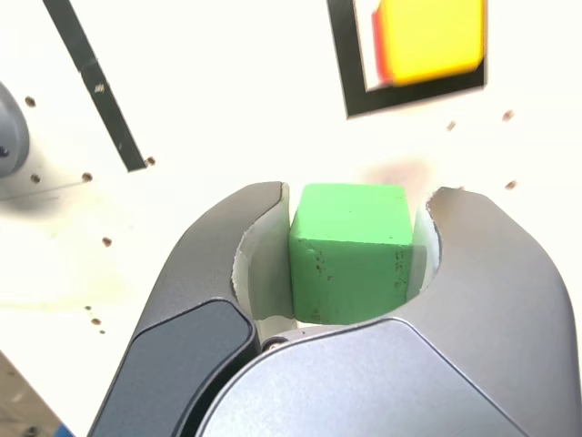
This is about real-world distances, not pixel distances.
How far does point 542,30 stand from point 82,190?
373 mm

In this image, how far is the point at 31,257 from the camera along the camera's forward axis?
0.364m

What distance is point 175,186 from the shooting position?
0.306 m

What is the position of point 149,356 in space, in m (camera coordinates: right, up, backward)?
(-0.025, -0.025, -0.065)

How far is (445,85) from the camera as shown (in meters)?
0.246

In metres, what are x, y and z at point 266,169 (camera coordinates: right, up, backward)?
(-0.017, 0.040, -0.290)

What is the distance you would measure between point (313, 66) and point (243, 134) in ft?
0.240

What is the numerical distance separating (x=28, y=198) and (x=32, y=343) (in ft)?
0.704

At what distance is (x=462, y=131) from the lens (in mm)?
259

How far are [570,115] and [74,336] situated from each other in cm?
52.8

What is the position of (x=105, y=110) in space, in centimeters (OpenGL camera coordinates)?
(-14.6, 8.6, -28.0)

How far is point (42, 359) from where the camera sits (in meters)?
0.445

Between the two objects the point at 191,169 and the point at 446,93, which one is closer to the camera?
the point at 446,93

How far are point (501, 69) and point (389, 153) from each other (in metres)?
0.090

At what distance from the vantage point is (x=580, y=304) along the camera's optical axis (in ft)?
1.045

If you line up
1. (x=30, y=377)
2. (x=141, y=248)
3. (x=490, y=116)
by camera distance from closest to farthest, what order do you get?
(x=490, y=116) < (x=141, y=248) < (x=30, y=377)

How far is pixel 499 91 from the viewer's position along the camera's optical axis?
0.800 ft

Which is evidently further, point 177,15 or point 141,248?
point 141,248

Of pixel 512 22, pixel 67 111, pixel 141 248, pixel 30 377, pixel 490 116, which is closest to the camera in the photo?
pixel 512 22

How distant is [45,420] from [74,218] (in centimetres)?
216.5

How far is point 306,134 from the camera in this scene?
10.74 inches

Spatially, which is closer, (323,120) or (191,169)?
(323,120)

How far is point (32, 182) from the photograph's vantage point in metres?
0.320
